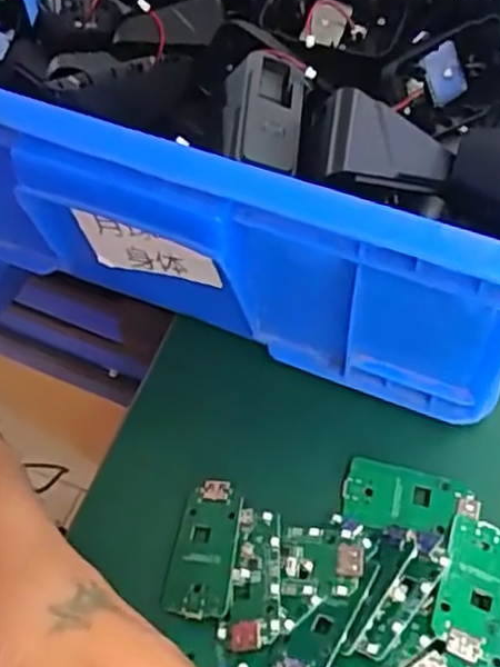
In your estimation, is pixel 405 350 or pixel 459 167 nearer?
pixel 459 167

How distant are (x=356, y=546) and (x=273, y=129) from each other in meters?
0.193

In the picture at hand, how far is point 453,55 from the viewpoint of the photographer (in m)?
0.361

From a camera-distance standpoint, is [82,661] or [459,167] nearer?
[82,661]

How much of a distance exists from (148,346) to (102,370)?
0.151 metres

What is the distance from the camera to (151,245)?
39.5 cm

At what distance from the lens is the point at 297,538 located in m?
0.361

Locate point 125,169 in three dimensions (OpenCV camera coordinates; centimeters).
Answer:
(-5.4, -7.1, 31.8)

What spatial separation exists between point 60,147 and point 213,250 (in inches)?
3.26

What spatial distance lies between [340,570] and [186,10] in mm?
298

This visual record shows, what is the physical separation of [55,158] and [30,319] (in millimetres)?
447

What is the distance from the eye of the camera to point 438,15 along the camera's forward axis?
0.364 meters

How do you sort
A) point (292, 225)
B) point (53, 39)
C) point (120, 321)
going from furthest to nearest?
point (120, 321)
point (53, 39)
point (292, 225)

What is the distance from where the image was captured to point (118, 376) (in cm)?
79.3

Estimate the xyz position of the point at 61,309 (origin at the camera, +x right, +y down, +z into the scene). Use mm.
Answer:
(-174, -23, 688)

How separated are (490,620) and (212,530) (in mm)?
131

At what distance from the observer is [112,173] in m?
0.326

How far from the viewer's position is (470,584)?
343 mm

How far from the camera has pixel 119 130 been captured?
1.048 feet

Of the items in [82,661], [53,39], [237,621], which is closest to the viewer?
[82,661]

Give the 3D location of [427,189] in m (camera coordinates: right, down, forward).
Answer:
(0.079, -0.065, 0.332)

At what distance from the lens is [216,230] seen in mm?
324

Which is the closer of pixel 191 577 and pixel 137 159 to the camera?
pixel 137 159
